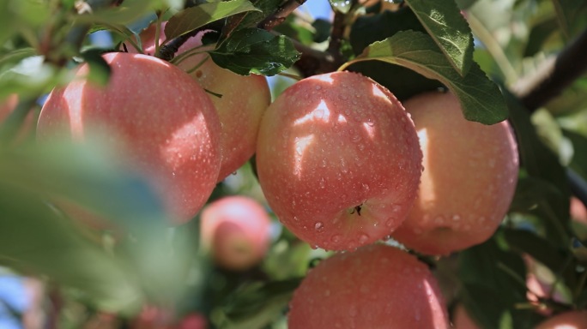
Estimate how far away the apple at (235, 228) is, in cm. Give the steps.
Edge pixels: (235, 195), (235, 270)
Real size ≈ 6.3 cm
Apparent size = 270 - 195 = 75 px
Focal length ≈ 2160 px
Depth = focal length * real size / apparent size = 2160 * 6.3 / 75 = 181.4 cm
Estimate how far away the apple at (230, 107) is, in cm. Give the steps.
Edge pixels: (153, 22), (238, 169)
Real size ≈ 8.4 cm
Apparent size = sqrt((238 - 153)^2 + (169 - 22)^2) = 170 px
Depth = focal length * real size / apparent size = 2160 * 8.4 / 170 = 106.7 cm
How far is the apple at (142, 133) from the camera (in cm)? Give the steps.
Edge pixels: (55, 88), (214, 187)
Real size ≈ 8.7 cm
Apparent size = sqrt((214 - 55)^2 + (187 - 88)^2) = 187 px
Depth = focal length * real size / apparent size = 2160 * 8.7 / 187 = 100.5 cm
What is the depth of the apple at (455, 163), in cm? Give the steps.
Edge pixels: (446, 92), (446, 255)
Real size ≈ 8.4 cm
Apparent size = 255 - 92 = 163 px
Depth = focal length * real size / apparent size = 2160 * 8.4 / 163 = 111.3 cm
